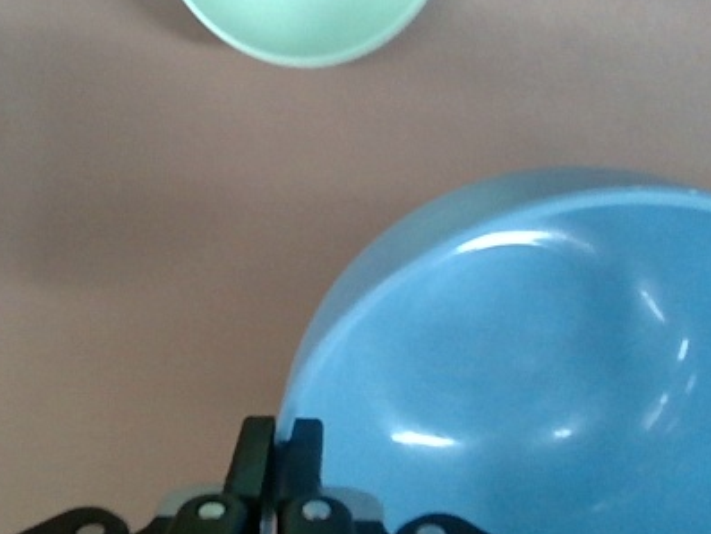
**The point at (620, 400) closer than 40 centimeters to the lens?**
yes

**How far off is the point at (344, 307) from whoever took this picture?**
about 14.0 centimeters

**What's the straight distance from the point at (428, 405) over to the point at (563, 0)?**
about 28.6 centimeters

**Tell me which of the point at (428, 405) and the point at (29, 407) is more distant from the lens.**
the point at (29, 407)

